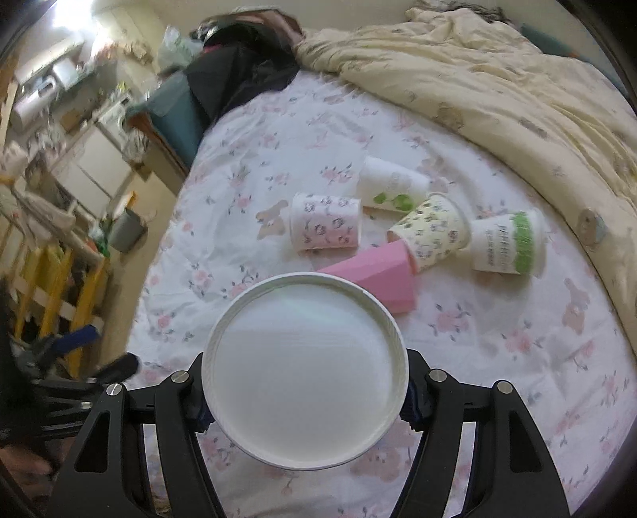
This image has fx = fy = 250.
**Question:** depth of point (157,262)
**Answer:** In this image, the depth of point (157,262) is roughly 34.9 cm.

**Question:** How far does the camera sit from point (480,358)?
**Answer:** The picture puts point (480,358) at a depth of 18.5 cm.

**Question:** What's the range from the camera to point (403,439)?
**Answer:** The z-distance from the camera to point (403,439) is 16.9 cm.

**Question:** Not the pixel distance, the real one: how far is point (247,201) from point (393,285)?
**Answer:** The distance from point (247,201) to point (393,285) is 27.3 cm.

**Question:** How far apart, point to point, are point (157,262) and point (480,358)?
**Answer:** The direct distance between point (157,262) and point (480,358) works out to 45.9 cm.

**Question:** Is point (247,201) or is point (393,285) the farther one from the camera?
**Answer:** Comparing how far point (247,201) and point (393,285) are from the camera, the farther is point (247,201).

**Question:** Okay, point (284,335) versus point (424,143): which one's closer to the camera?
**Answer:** In the comparison between point (284,335) and point (424,143), the closer to the camera is point (284,335).

